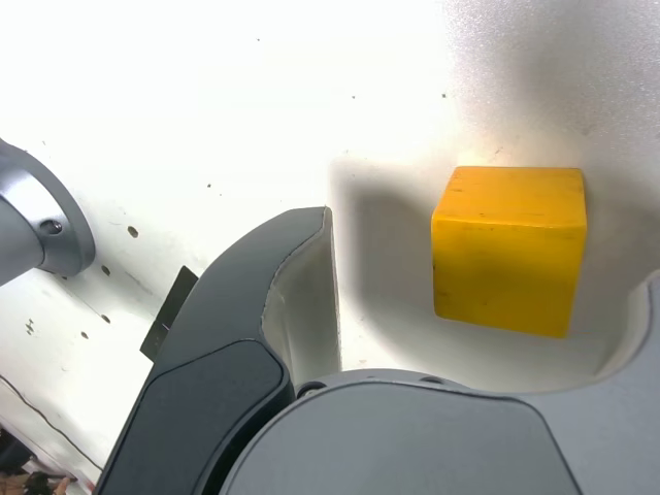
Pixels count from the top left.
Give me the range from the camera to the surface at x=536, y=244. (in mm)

About 111 millimeters.

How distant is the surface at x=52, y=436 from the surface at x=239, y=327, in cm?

About 87.3 centimeters.

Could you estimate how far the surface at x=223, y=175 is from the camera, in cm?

About 20.3 centimeters.

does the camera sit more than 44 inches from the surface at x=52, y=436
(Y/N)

N.

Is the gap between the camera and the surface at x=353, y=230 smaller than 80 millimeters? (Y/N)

N.

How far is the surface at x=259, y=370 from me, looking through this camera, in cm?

About 7.0 centimeters.

